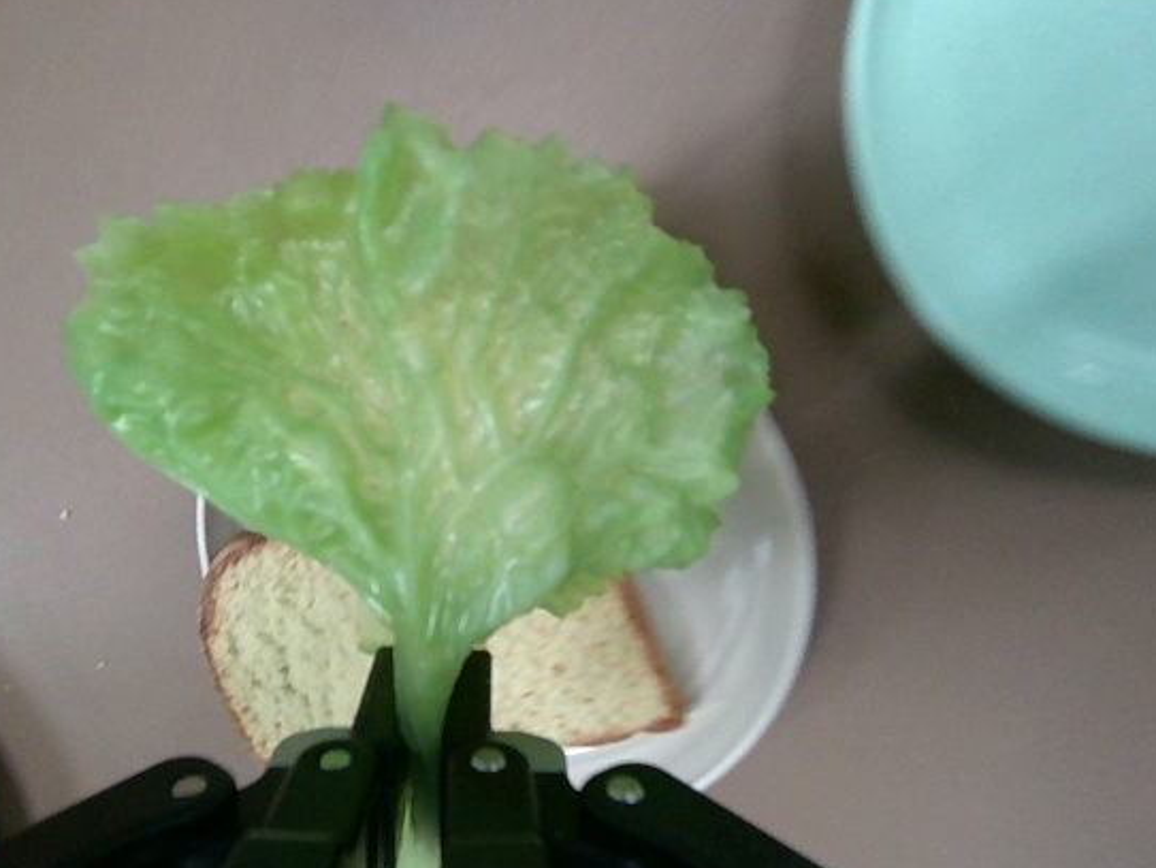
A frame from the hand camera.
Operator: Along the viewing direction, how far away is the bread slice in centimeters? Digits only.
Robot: 26.2
